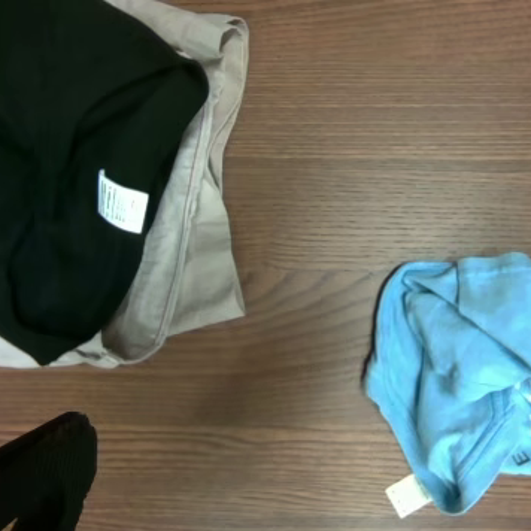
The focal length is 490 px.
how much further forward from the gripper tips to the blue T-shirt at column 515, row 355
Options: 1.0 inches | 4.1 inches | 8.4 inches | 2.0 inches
8.4 inches
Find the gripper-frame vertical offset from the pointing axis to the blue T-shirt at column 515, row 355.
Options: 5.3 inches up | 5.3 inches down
5.3 inches down
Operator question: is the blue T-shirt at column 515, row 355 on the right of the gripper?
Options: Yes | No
Yes
